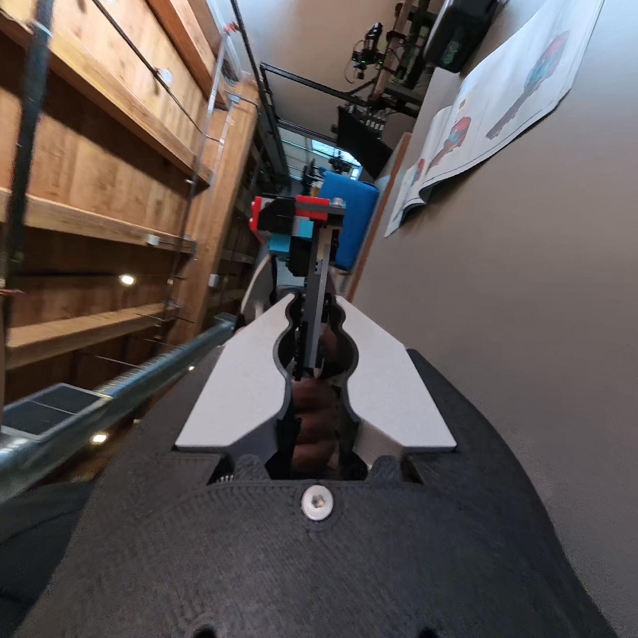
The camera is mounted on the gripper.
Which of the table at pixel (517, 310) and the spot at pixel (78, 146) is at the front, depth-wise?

table at pixel (517, 310)

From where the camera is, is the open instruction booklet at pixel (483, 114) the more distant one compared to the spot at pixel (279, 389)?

yep

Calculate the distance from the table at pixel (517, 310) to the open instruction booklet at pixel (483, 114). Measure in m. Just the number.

0.224

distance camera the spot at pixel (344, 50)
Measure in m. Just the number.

3.163

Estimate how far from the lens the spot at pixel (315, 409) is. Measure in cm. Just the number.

22.1

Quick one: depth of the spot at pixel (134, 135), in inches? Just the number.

122.5

